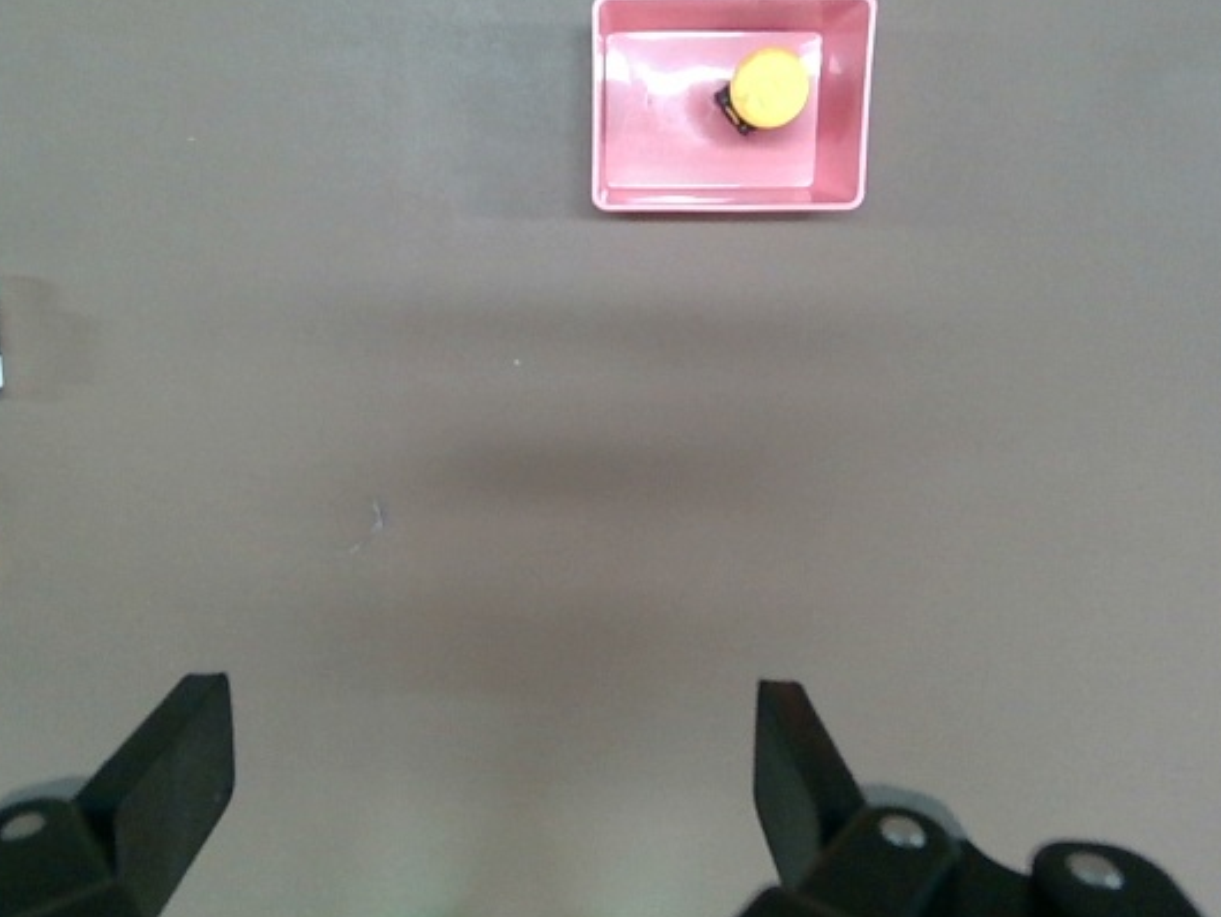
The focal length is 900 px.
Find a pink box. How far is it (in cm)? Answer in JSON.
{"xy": [664, 47], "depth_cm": 52.1}
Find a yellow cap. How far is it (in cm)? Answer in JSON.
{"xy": [768, 88], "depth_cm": 44.4}
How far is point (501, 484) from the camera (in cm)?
58.5
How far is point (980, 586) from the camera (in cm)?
59.7
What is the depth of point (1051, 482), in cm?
58.0
